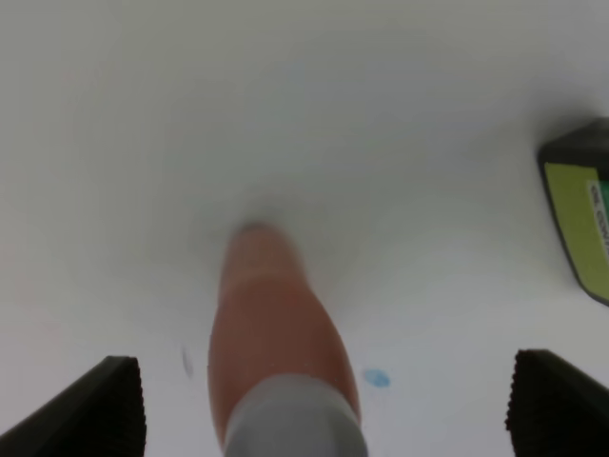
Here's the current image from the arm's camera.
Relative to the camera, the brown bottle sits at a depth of 140 millimetres.
